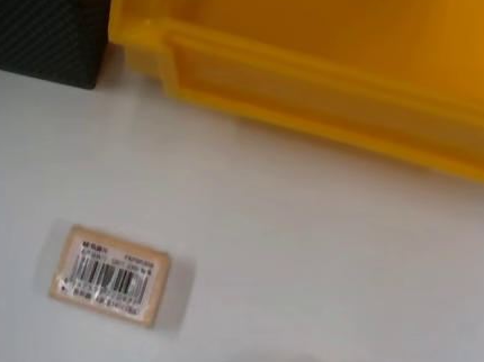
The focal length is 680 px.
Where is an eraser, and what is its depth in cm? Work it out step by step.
Position in the image: (111, 275)
Opposite edges: (59, 260), (163, 290)
Apparent size = √((163 − 59)² + (290 − 260)²) = 108 px
Real size ≈ 3.2 cm
Depth = focal length × real size / apparent size = 680 × 3.2 / 108 = 20.1 cm
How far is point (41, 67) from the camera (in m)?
0.23
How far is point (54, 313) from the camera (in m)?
0.21
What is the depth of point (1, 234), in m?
0.22
